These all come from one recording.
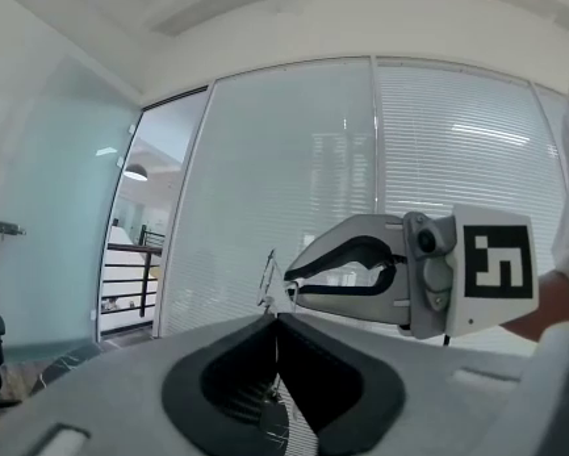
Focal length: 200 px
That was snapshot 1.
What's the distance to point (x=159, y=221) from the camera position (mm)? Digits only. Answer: 1924
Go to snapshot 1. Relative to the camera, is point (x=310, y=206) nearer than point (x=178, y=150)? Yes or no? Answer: Yes
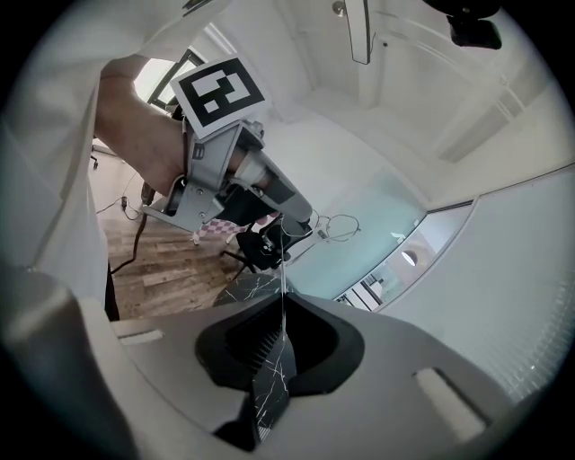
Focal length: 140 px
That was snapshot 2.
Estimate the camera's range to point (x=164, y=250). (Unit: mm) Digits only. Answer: 1132
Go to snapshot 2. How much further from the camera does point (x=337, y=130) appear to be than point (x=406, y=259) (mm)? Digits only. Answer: 312
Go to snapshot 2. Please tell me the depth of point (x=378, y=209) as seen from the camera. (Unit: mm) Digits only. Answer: 1717
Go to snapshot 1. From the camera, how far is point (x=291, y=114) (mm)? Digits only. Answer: 1001
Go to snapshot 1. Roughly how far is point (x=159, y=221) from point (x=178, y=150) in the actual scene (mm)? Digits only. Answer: 784
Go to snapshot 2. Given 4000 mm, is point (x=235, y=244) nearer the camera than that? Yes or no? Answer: Yes
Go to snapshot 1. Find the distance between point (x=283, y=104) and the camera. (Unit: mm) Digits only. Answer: 1027
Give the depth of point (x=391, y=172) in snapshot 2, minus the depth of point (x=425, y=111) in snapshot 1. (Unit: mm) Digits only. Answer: 869
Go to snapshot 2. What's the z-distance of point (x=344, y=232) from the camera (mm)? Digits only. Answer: 1890
